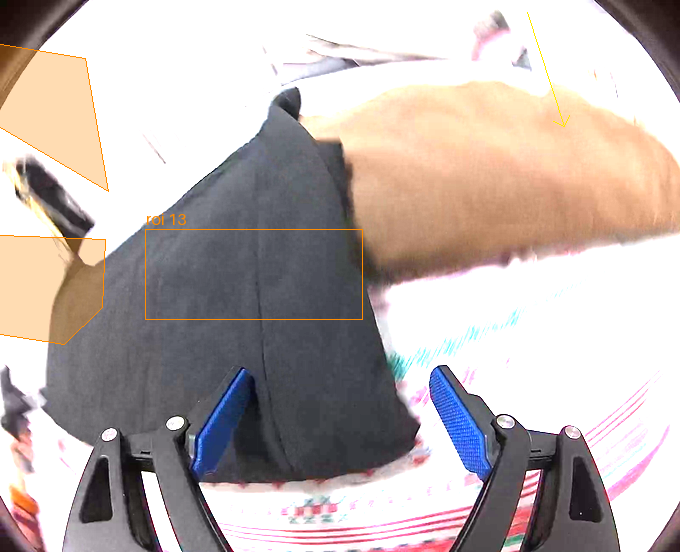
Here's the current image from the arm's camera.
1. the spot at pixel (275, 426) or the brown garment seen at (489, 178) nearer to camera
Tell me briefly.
The spot at pixel (275, 426).
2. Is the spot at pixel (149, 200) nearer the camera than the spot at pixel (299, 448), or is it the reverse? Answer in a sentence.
The spot at pixel (299, 448) is closest.
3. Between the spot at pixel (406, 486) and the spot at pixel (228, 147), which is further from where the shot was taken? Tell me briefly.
The spot at pixel (228, 147), by depth.
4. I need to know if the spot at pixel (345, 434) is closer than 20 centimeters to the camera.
Yes
